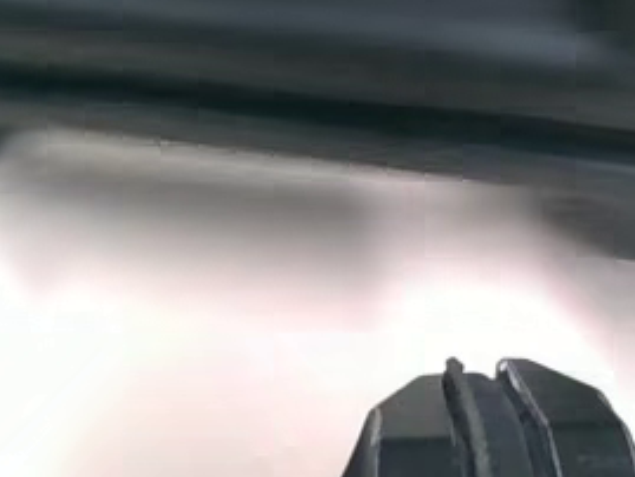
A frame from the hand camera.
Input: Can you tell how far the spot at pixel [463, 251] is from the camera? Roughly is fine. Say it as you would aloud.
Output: five inches
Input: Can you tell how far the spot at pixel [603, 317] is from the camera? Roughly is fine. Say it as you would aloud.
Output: five inches
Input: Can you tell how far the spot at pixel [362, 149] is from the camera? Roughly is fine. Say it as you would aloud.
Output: five inches
